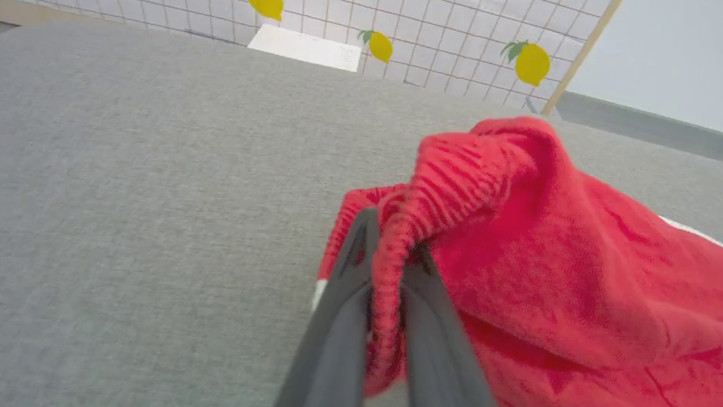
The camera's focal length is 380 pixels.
- Which is nearer to us in this shot, the spot at pixel <673, 398> or the spot at pixel <431, 117>?
- The spot at pixel <673, 398>
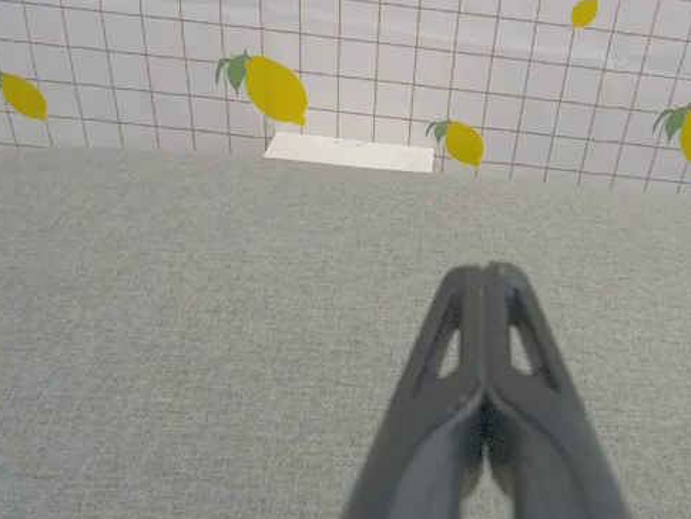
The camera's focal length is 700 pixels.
- Which is nearer to us in this shot, the spot at pixel <487, 213> or the spot at pixel <660, 466>?
- The spot at pixel <660, 466>
